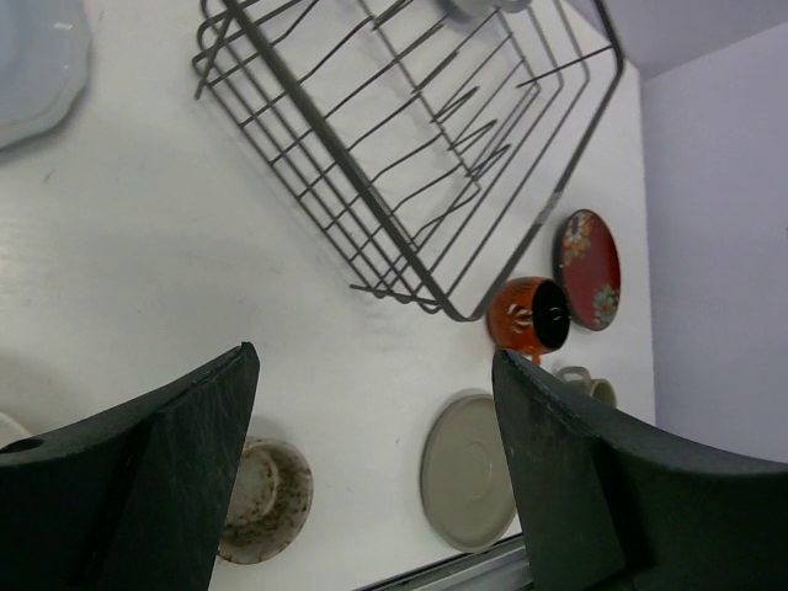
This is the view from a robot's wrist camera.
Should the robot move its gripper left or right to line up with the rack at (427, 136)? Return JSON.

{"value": "right"}

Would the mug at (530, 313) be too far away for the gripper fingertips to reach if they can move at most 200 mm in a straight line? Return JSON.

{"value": true}

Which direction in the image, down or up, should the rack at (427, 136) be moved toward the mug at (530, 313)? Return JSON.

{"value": "down"}

